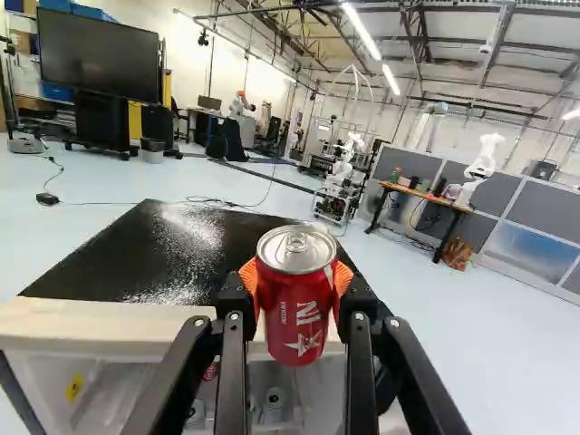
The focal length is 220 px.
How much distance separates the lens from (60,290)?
0.861 feet

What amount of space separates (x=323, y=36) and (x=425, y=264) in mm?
7136

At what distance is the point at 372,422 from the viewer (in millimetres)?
79

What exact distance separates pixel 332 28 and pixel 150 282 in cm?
795.6

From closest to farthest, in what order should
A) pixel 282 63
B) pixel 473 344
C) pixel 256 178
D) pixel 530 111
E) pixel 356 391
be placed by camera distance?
pixel 356 391
pixel 473 344
pixel 256 178
pixel 530 111
pixel 282 63

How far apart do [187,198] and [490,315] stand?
337.0 centimetres

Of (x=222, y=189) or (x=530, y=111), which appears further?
(x=530, y=111)

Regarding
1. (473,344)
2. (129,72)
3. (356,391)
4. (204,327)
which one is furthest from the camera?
(129,72)

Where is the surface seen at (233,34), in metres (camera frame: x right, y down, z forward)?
(-1.849, -5.479, 5.988)

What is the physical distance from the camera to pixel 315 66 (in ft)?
24.82

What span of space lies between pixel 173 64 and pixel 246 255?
735.9 cm

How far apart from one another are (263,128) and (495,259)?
776.3 centimetres

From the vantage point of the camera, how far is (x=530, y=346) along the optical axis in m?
1.58

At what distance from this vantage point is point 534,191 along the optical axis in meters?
2.44

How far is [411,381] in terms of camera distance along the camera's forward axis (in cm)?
9.5

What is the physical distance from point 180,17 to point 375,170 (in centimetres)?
612.5

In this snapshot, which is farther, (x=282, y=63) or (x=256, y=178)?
(x=282, y=63)

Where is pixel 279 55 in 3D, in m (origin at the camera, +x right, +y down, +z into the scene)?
(-0.654, -5.871, 7.251)

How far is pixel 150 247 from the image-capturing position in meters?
0.38

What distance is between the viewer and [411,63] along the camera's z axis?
676.1cm

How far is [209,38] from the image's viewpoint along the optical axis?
5.77m

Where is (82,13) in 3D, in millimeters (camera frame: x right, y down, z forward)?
(-3199, -3189, 2932)
